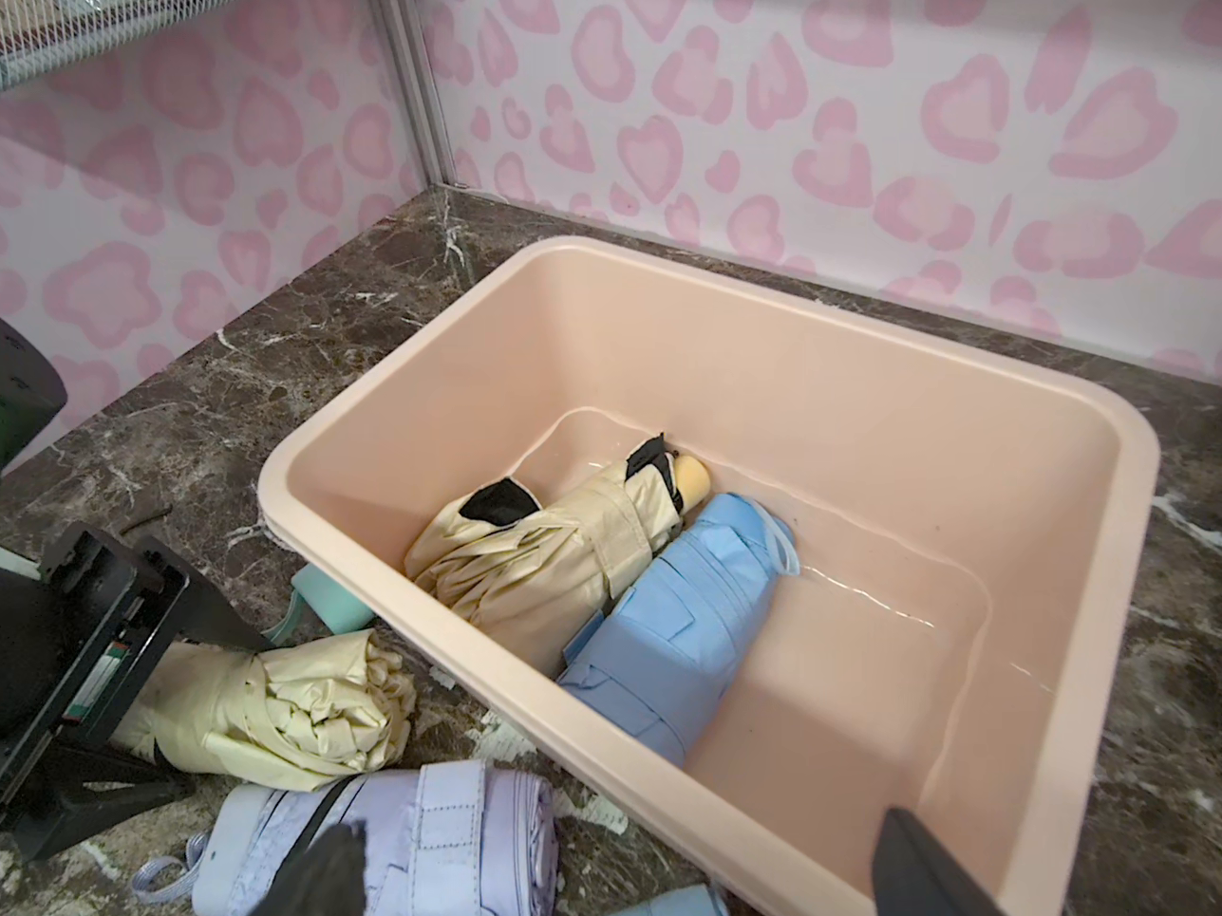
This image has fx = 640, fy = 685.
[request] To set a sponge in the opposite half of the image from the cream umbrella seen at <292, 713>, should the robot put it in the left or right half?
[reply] right
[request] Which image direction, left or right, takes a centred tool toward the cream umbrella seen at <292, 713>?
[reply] left
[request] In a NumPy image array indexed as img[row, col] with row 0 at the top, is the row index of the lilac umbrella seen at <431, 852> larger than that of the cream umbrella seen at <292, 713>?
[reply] yes
